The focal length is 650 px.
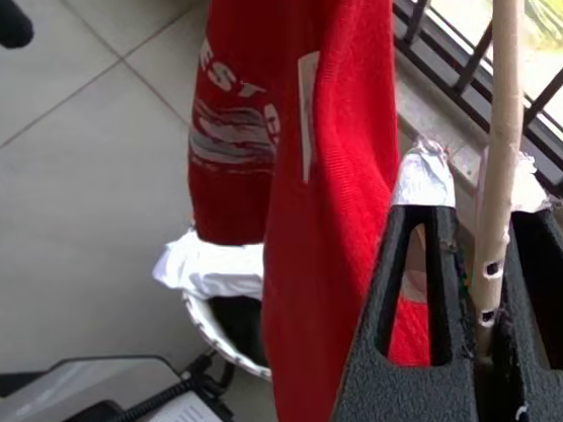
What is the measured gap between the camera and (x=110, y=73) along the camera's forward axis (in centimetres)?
132.1

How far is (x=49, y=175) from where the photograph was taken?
1294 mm

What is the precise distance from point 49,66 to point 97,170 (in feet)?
0.75

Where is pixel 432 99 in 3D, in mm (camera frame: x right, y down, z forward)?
(245, -182, 1051)

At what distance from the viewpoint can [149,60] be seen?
1317 mm

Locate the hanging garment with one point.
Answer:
(305,76)

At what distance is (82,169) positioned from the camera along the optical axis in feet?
4.23

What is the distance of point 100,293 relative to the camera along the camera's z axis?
1245 millimetres

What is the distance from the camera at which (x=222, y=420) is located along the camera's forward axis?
976mm

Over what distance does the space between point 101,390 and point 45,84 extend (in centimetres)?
61.8

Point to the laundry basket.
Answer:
[213, 327]

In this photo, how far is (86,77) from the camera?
132.3 centimetres

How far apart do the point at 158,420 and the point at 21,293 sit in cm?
43.6

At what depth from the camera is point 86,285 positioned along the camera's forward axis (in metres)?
1.25

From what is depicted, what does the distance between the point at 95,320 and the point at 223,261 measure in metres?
0.39

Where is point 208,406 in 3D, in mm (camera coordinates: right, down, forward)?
(-101, 278, 980)
